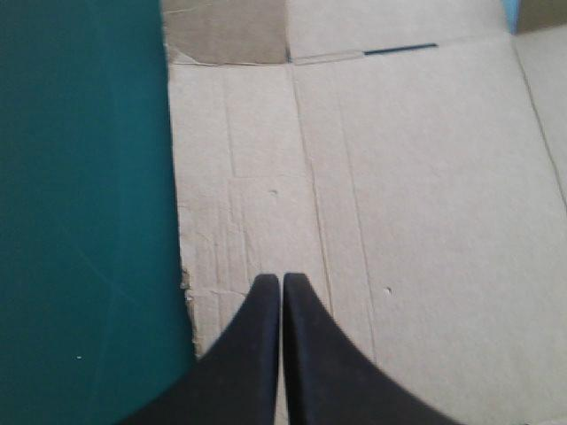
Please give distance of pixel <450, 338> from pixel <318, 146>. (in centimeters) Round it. 17
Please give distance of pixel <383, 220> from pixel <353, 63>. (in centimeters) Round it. 13
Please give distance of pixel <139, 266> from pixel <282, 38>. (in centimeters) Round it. 21
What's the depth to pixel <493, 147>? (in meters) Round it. 0.33
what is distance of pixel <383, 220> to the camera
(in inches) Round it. 13
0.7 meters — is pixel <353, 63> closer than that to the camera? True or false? true
